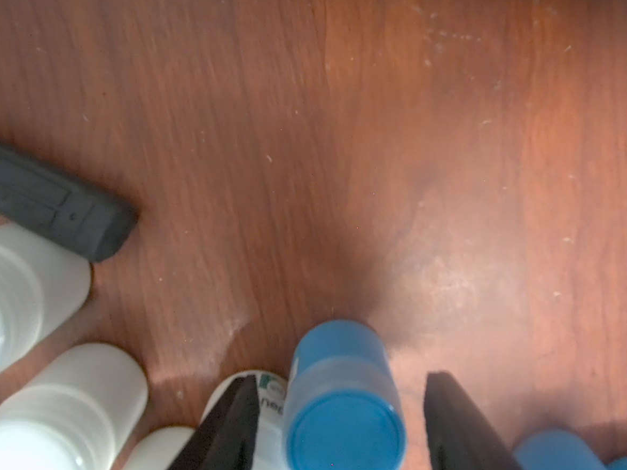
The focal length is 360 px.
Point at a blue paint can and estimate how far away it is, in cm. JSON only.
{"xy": [343, 425], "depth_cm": 9.2}
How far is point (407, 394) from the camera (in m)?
0.128
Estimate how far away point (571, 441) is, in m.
0.130
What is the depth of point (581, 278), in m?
0.125
